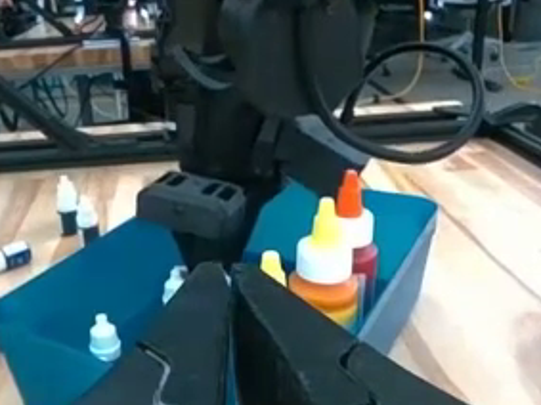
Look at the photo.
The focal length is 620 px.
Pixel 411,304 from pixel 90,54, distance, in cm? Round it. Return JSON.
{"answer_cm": 139}
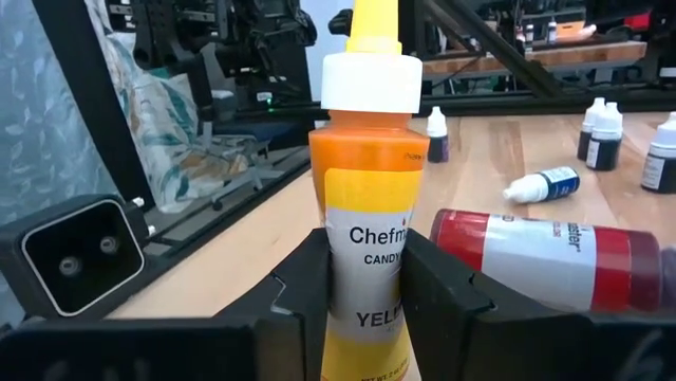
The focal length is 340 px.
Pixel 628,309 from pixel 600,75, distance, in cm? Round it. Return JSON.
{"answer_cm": 142}
